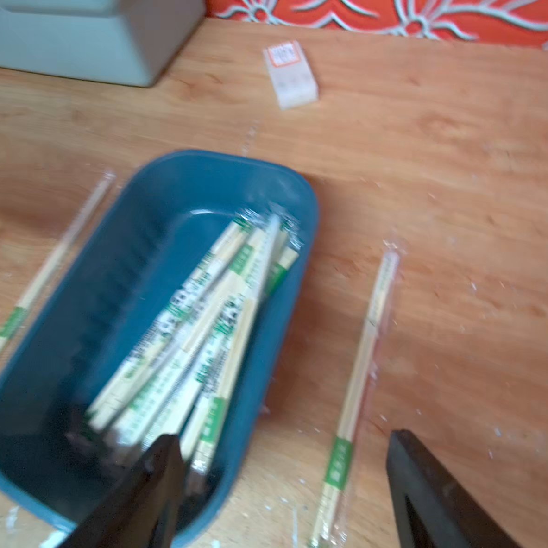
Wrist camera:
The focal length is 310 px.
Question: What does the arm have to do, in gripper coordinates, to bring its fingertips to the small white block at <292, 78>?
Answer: right: 0.5 cm, up: 11.6 cm, forward: 38.1 cm

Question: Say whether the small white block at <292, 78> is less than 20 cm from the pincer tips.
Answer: no

